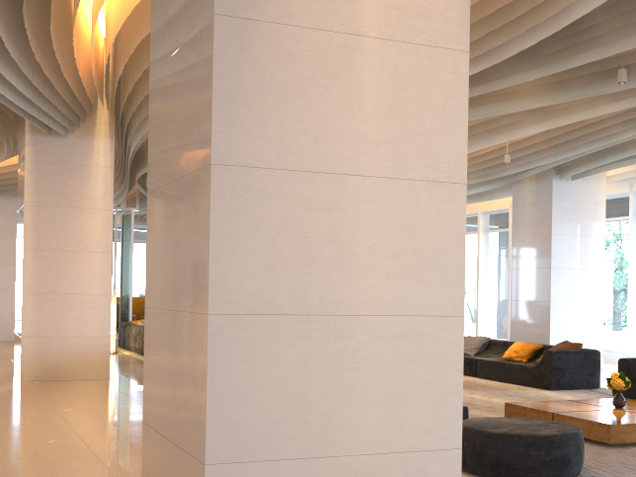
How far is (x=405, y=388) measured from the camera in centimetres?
397

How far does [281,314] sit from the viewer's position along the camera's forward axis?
376cm

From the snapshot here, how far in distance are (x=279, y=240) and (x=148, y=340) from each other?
128 centimetres

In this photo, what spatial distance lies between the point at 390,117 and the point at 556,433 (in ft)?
10.8

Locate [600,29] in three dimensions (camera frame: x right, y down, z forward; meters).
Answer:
(2.49, -1.84, 7.79)

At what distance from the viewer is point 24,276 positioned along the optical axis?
40.9 feet

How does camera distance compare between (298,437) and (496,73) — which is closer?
(298,437)

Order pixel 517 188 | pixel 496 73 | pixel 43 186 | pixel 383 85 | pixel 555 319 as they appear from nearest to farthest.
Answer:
pixel 383 85 → pixel 496 73 → pixel 43 186 → pixel 555 319 → pixel 517 188

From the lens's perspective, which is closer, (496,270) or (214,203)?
(214,203)

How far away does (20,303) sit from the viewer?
1270cm

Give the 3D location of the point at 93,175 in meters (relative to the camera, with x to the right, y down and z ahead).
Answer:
(-3.29, -0.92, 12.92)

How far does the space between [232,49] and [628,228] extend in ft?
51.8

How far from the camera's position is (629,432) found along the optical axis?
25.3 feet

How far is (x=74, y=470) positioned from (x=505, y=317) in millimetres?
16741

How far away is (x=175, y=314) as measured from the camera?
4141 mm

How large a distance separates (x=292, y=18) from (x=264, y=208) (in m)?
0.84

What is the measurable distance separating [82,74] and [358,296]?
815 centimetres

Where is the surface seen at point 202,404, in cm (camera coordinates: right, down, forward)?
(-48, 70, 365)

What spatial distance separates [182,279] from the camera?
4.04 m

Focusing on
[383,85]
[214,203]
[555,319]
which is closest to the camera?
[214,203]

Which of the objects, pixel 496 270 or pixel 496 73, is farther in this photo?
pixel 496 270

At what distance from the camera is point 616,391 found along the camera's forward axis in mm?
8785

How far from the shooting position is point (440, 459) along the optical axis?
4.03 m
